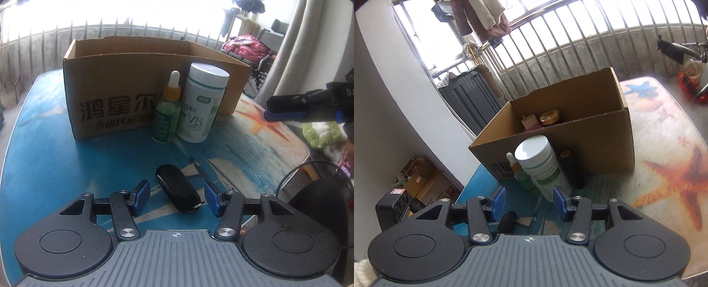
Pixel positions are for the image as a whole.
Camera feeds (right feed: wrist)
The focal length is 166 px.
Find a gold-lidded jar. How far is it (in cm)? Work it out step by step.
Position in the image: (550, 117)
Edges: (540, 121), (560, 114)
Apparent size = √((560 − 540)² + (121 − 114)²) = 21 px
Physical size ≈ 5.5 cm
Depth = focal length × physical size / apparent size = 166 × 5.5 / 21 = 43.5 cm
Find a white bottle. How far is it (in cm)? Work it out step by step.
Position in the image: (542, 166)
Edges: (530, 176), (558, 161)
Apparent size = √((558 − 530)² + (176 − 161)²) = 32 px
Physical size ≈ 4.6 cm
Depth = focal length × physical size / apparent size = 166 × 4.6 / 32 = 23.9 cm
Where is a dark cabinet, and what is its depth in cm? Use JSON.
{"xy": [469, 93], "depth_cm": 119.9}
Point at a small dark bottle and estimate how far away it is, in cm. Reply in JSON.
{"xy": [578, 176], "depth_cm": 25.6}
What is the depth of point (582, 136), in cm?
23.5
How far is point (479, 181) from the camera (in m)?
0.46
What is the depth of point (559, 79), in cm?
178.7
